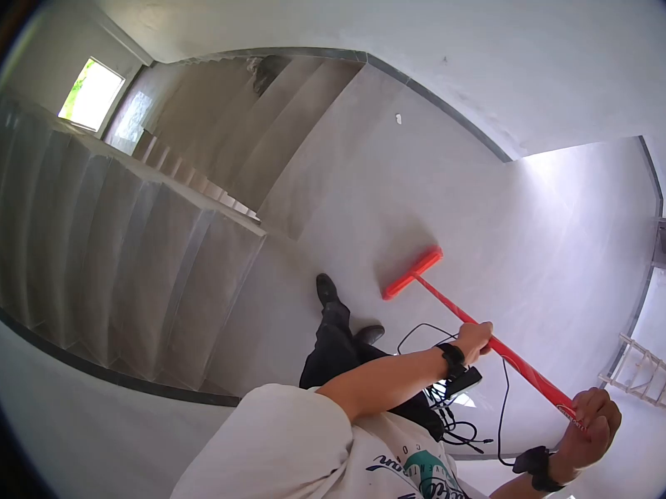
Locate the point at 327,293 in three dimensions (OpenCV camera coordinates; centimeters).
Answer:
(-2.8, 21.5, 125.3)

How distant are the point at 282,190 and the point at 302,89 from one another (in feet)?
2.03

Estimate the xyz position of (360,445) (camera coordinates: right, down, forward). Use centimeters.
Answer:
(2.5, 22.6, 23.1)

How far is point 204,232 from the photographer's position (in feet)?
3.40

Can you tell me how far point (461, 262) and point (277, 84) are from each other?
1.52m

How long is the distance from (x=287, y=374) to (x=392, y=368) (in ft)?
4.08

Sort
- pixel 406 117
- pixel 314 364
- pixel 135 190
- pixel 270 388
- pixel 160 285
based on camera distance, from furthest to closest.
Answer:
pixel 406 117 > pixel 160 285 > pixel 135 190 > pixel 314 364 > pixel 270 388

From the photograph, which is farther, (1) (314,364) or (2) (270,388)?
(1) (314,364)

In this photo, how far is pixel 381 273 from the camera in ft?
4.10

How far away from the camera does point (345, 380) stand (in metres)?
0.33

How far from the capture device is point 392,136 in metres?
1.19

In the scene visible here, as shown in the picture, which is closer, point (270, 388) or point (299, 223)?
point (270, 388)

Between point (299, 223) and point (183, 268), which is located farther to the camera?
point (299, 223)

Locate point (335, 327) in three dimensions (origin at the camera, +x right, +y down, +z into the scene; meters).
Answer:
(0.005, 0.246, 0.789)

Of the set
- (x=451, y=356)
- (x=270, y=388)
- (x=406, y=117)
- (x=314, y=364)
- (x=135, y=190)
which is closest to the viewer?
(x=270, y=388)

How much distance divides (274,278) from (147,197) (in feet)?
2.44

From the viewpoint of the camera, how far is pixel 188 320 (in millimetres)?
1102

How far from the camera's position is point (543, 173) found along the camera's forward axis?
1320 mm

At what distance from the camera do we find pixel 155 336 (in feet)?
3.27

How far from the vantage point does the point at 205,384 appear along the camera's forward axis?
4.080ft

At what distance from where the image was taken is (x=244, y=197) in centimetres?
141.3

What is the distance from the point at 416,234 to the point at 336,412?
1.10 metres

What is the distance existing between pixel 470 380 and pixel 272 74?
1.97m
